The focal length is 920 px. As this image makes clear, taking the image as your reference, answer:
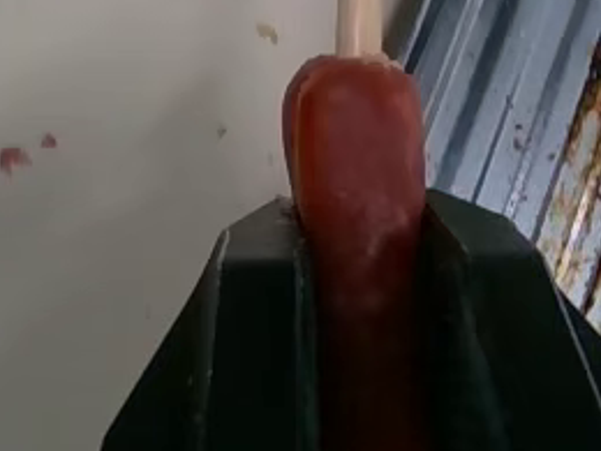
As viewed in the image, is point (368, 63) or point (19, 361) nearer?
point (368, 63)

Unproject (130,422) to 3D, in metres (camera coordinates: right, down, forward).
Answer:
(-0.013, 0.014, 0.069)

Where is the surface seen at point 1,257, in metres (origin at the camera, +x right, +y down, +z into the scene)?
(-0.046, 0.005, 0.142)

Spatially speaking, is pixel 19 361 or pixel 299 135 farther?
pixel 19 361

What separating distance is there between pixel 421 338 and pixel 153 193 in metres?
0.073

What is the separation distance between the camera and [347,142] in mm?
87

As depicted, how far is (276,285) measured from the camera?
0.074m

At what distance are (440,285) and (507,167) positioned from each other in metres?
0.082

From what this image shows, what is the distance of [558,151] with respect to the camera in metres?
0.157

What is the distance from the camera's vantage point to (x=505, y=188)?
0.155m

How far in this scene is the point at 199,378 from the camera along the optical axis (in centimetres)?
6.8

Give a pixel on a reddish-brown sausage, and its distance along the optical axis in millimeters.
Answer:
(361, 174), 86 millimeters

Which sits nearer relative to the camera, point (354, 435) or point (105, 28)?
point (354, 435)

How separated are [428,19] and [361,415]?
0.090 m

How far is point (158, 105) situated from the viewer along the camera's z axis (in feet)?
0.487

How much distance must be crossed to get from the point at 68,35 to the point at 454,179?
6.8 cm

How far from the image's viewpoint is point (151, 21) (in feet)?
0.490

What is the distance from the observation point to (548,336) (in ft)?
0.229
